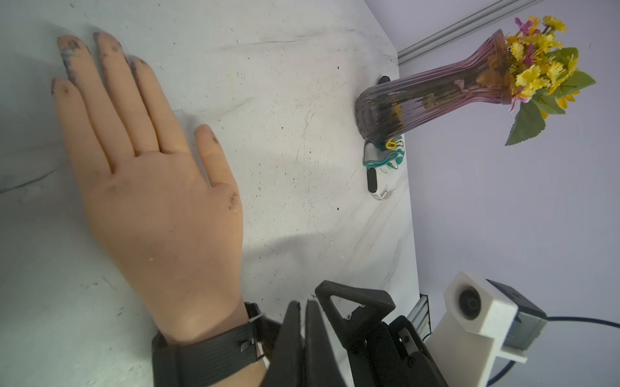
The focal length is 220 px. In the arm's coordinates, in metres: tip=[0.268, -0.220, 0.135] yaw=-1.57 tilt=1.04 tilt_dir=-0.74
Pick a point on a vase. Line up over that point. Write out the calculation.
Vase: at (401, 104)
Where the gripper would land: (221, 291)
Gap right in the image ≈ 0.295 m
Gap up in the image ≈ 0.255 m
Image right, in the arm's axes = (cos(yaw), sin(yaw)) = (cos(-1.57), sin(-1.57)) = (0.001, -1.000)
Image up, in the arm's axes = (-sin(yaw), cos(yaw)) = (1.000, 0.001)
Move = gap right × image right + gap up × image up = 0.295 × (0.001, -1.000) + 0.255 × (1.000, 0.001) = (0.255, -0.295) m
Target = tip + move = (0.268, -0.220) + (0.255, -0.295) = (0.523, -0.515) m
Distance to move = √(0.255² + (-0.295)²) = 0.390 m
Lined up already (within 0.02 m)? 0.390 ≥ 0.02, so no
